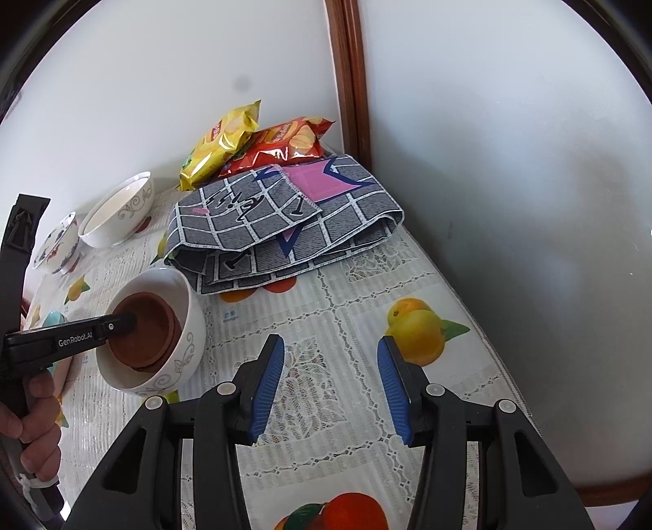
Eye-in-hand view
**Which lies at a shorter distance from the camera: the surface at (274, 274) or the surface at (297, 403)? Tell me briefly.**
Looks like the surface at (297, 403).

**Which lies at a shorter distance from the camera: the surface at (172, 172) or the surface at (431, 372)? Tell me briefly.**
Looks like the surface at (431, 372).

**Which lies at a shorter distance from the camera: the surface at (300, 388) or the surface at (373, 231)? Tell me briefly.**
Looks like the surface at (300, 388).

**Tell me the distance from the viewpoint to the surface at (388, 274). Tell me briefly.**
About 10 inches.

**Based on this photo, what's the distance between the surface at (300, 388) and the surface at (431, 372)? Tell me briefly.**
Estimated: 4 inches.

